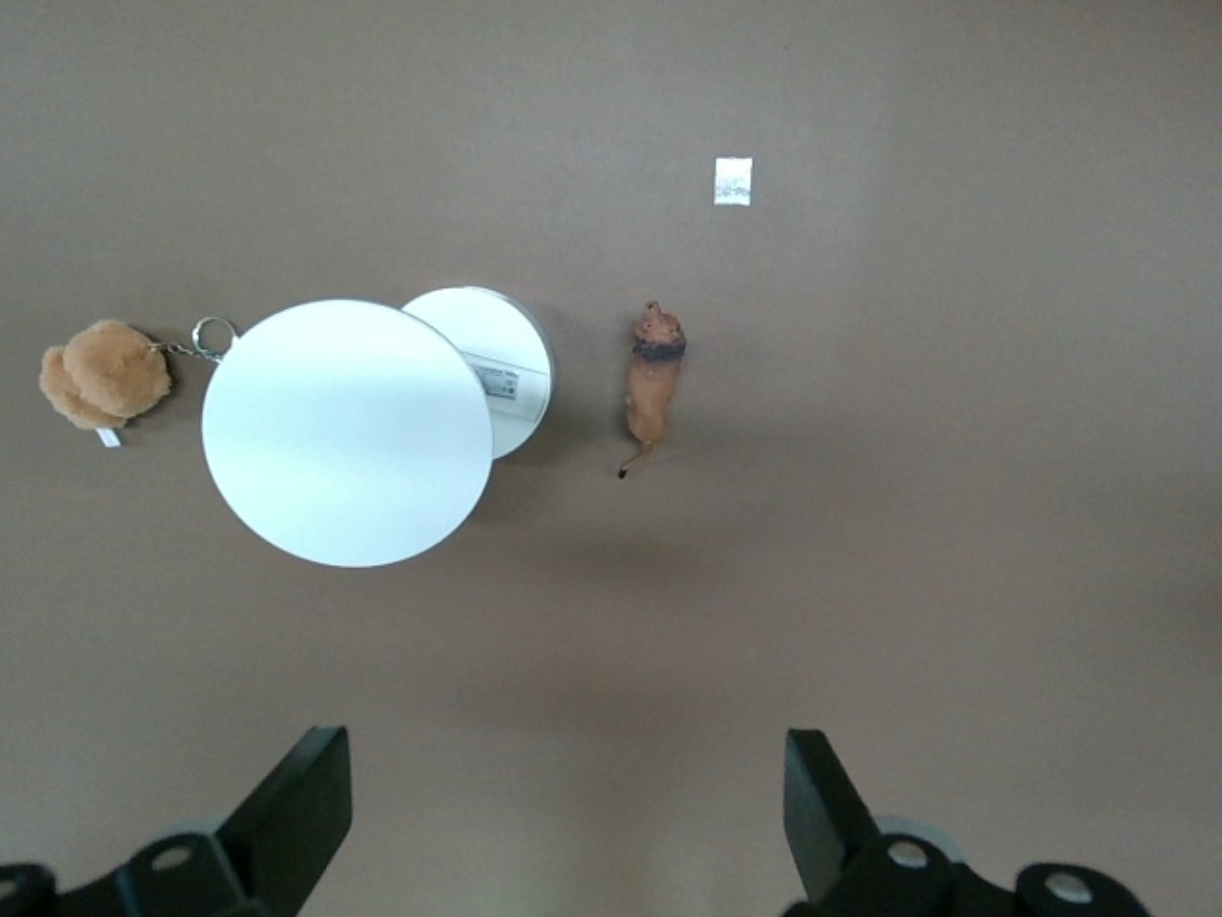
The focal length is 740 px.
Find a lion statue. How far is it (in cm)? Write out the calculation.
Location: (653, 388)
Opposite edges: (626, 387), (673, 395)
Apparent size = sqrt((673 - 626)^2 + (395 - 387)^2) = 48 px
True size ≈ 3.1 cm
Depth = focal length * true size / apparent size = 740 * 3.1 / 48 = 47.8 cm
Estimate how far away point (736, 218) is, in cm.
49.7
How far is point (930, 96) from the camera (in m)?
0.48
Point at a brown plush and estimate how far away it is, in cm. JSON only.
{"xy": [105, 371], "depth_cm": 47.3}
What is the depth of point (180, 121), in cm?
47.6
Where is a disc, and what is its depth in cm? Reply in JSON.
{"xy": [348, 432], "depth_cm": 30.8}
